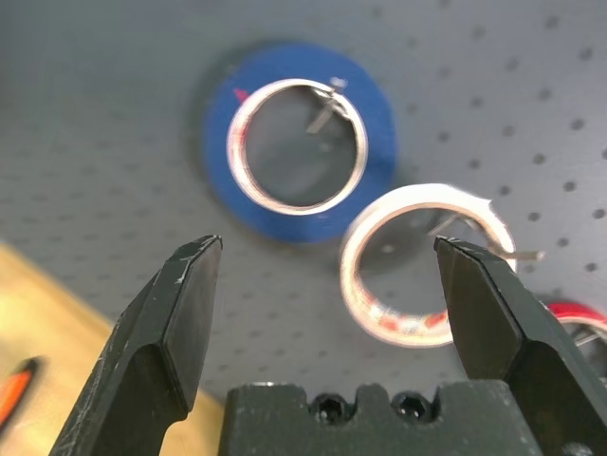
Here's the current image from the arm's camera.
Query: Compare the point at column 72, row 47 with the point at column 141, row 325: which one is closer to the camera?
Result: the point at column 141, row 325
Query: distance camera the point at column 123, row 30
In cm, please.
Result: roughly 23.3 cm
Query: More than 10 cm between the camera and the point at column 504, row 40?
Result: yes
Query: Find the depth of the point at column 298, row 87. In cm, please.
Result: roughly 21.9 cm
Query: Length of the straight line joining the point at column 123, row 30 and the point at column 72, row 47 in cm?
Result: roughly 4.0 cm
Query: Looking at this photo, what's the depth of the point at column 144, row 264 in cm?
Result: roughly 28.9 cm
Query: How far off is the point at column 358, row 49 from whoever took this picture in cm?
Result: roughly 21.1 cm
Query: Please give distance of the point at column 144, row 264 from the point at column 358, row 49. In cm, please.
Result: roughly 21.4 cm
